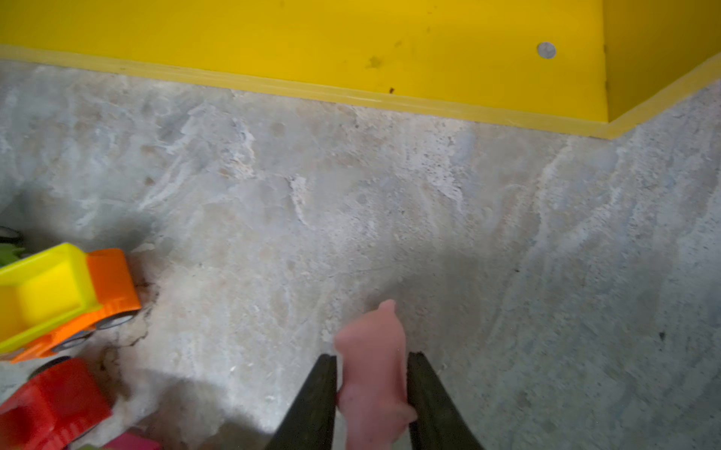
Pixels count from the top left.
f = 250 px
1. How far should you strafe to line up with the orange vehicle?
[A] 4 inches left [B] 4 inches right
A
2. distance from camera to the orange vehicle?
[A] 4 inches [B] 7 inches
A
3. in gripper-cam coordinates, is the orange vehicle an up move or a down move?
[A] up [B] down
A
